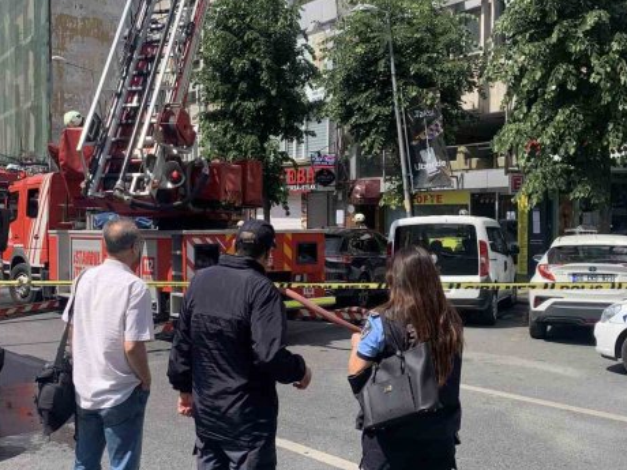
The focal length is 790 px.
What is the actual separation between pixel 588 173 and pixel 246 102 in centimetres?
902

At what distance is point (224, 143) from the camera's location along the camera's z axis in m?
20.9

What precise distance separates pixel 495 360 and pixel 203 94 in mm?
13183

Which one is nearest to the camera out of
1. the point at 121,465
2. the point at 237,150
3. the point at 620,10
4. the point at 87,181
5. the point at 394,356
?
the point at 394,356

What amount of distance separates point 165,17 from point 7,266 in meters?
6.42

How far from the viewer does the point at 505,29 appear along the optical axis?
49.7 feet

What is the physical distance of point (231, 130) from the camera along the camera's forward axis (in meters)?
20.8

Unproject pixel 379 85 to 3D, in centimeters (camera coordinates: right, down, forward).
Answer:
(172, -392, 2071)

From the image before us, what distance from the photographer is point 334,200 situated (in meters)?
30.3

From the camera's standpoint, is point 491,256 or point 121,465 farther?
point 491,256

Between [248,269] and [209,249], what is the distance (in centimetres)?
343

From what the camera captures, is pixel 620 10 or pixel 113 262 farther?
pixel 620 10

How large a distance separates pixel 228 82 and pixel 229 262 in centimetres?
1764

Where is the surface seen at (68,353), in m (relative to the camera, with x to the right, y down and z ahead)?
(-1.30, 0.63, 4.14)

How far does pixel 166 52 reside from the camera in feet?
38.8

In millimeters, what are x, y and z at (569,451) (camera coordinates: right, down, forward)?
(1988, 1689, 6210)

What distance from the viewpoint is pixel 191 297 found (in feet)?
12.0

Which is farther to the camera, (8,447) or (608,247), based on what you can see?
(608,247)

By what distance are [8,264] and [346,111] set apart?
986 cm

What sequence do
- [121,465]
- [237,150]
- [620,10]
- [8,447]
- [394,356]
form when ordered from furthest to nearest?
1. [237,150]
2. [620,10]
3. [8,447]
4. [121,465]
5. [394,356]

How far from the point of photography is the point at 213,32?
20315 mm

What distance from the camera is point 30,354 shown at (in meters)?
10.4

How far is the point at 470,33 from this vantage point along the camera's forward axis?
2247cm
